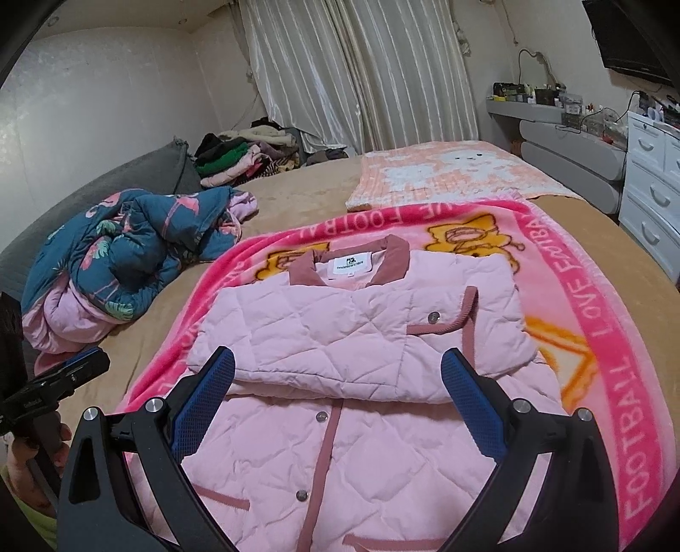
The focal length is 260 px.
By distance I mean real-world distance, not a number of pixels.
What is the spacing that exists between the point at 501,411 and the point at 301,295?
330 millimetres

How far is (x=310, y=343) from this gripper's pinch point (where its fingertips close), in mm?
181

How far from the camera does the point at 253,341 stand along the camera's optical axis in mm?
326

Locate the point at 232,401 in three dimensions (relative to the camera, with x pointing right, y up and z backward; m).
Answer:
(-0.144, -0.166, -0.306)

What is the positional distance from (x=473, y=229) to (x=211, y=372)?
56.2 centimetres

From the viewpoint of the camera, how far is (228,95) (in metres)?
2.158

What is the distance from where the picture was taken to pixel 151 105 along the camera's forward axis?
4.715 ft

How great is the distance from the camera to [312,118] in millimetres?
2287

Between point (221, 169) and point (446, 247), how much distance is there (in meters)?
1.943

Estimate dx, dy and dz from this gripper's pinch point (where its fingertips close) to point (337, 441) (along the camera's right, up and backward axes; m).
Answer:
(-0.002, -0.132, -0.104)

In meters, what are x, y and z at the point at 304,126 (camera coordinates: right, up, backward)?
(-0.343, 1.566, -2.330)

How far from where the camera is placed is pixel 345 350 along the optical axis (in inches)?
11.08

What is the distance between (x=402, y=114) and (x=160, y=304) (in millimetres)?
2494

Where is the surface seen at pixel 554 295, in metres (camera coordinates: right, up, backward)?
(0.343, -0.026, -0.308)

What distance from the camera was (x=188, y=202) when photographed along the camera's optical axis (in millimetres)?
784

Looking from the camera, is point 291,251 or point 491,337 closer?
point 491,337

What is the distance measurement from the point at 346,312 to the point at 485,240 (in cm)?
34.5

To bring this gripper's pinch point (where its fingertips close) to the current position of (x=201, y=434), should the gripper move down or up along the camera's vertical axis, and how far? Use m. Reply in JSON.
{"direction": "down", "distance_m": 0.020}

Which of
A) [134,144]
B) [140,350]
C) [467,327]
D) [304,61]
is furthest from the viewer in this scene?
[304,61]

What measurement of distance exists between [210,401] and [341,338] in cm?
22.7

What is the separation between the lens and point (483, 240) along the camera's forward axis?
0.471 m

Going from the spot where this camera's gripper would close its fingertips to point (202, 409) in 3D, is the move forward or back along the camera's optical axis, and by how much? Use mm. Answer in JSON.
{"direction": "back", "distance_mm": 52}

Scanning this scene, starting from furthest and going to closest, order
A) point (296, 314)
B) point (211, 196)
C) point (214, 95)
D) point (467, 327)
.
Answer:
point (214, 95), point (211, 196), point (296, 314), point (467, 327)

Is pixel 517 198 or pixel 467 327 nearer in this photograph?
pixel 467 327

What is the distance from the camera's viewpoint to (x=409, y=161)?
111.7cm

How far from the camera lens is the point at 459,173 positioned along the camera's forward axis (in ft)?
2.747

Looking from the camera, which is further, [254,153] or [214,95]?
[214,95]
